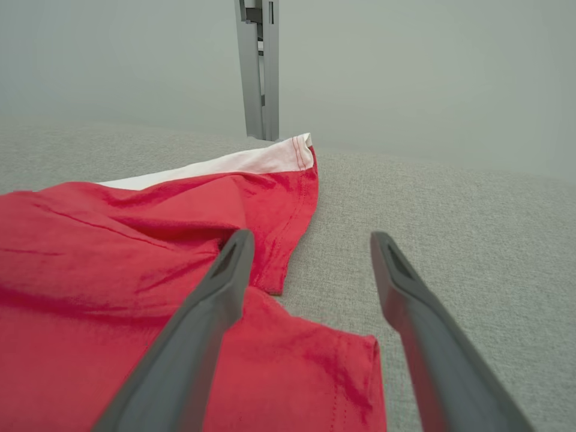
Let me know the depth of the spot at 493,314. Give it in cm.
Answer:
17.7
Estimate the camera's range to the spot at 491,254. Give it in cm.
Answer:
21.7
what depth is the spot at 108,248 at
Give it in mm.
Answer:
148
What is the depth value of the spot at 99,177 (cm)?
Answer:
28.5
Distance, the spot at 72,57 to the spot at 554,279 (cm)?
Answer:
90.3
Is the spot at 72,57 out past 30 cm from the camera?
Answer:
yes
